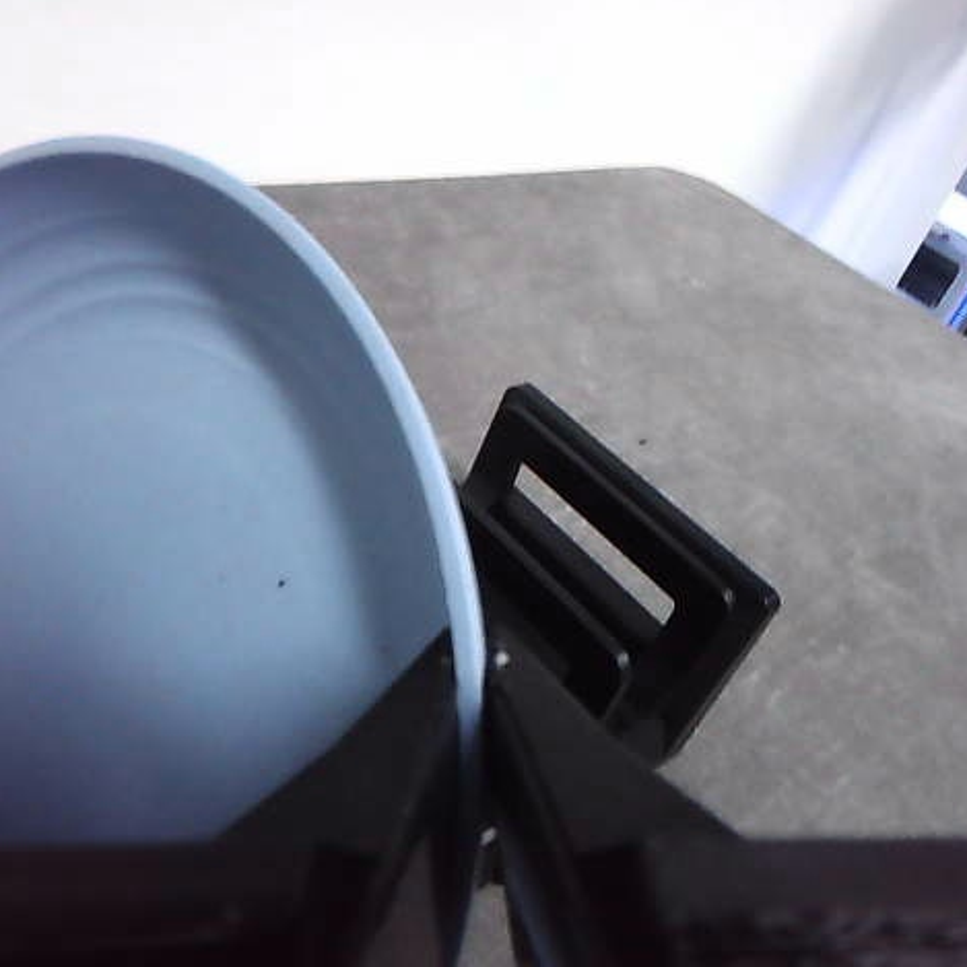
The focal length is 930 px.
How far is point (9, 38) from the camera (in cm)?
43.9
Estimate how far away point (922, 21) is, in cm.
96.5
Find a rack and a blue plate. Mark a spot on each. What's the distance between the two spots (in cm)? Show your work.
Rack: pixel (634, 598), depth ≈ 31.3 cm
Blue plate: pixel (108, 555), depth ≈ 16.8 cm
Offset in the image plane ≈ 12.2 cm
Depth offset = 31.3 - 16.8 = 14.5 cm
Straight-line distance = sqrt(offset in the image plane^2 + depth offset^2) = sqrt(12.2^2 + 14.5^2) = 18.9 cm
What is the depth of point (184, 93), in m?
0.51
